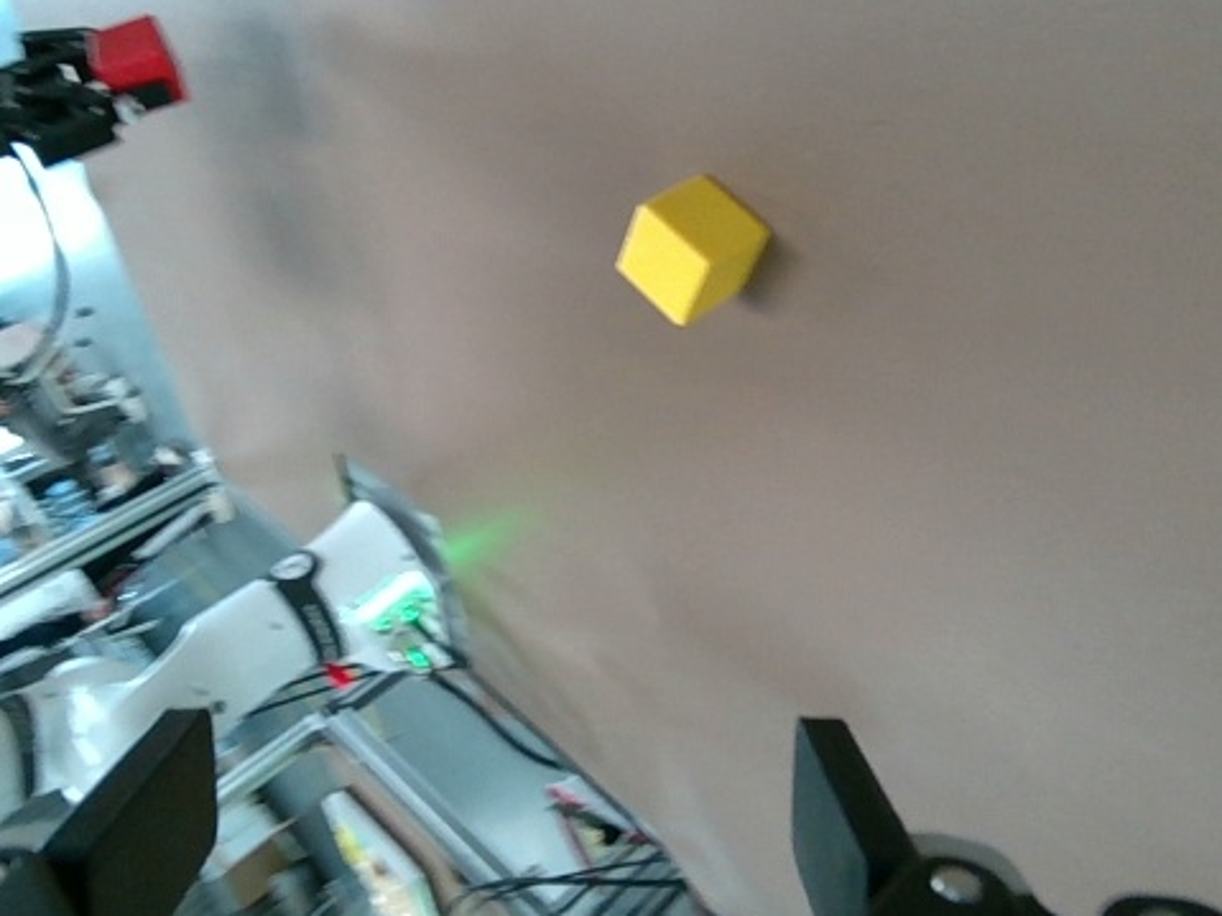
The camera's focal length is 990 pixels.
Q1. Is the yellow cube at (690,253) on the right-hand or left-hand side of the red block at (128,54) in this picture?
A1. Right.

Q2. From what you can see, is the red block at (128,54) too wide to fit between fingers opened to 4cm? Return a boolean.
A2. True

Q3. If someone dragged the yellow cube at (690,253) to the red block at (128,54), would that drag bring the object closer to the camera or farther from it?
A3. Farther.

